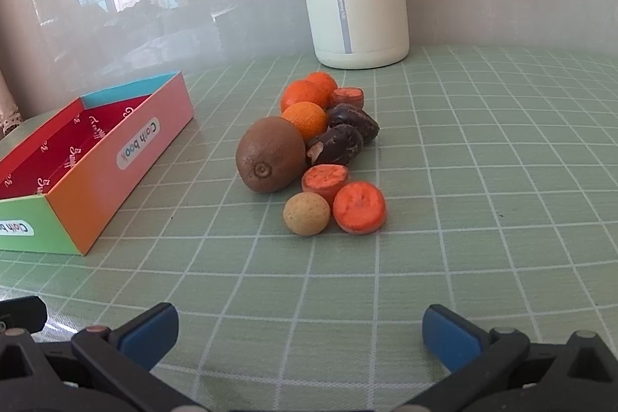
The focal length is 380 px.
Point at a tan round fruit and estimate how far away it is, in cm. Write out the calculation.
Position in the image: (306, 213)
Edge pixels: (283, 214), (330, 214)
Size in the image = 330 - 283 = 47 px
Real size ≈ 2.7 cm
Distance = focal length · real size / size in the image = 380 · 2.7 / 47 = 21.8 cm
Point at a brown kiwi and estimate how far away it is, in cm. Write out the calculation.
Position in the image: (269, 156)
Edge pixels: (238, 170), (302, 138)
Size in the image = √((302 - 238)² + (170 - 138)²) = 72 px
Real size ≈ 4.6 cm
Distance = focal length · real size / size in the image = 380 · 4.6 / 72 = 24.3 cm
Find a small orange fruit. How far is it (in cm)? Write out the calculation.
Position in the image: (298, 92)
Edge pixels: (282, 96), (325, 93)
Size in the image = √((325 - 282)² + (96 - 93)²) = 43 px
Real size ≈ 3.7 cm
Distance = focal length · real size / size in the image = 380 · 3.7 / 43 = 32.7 cm
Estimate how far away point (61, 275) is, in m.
0.226
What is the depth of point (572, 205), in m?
0.196
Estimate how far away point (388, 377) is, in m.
0.141
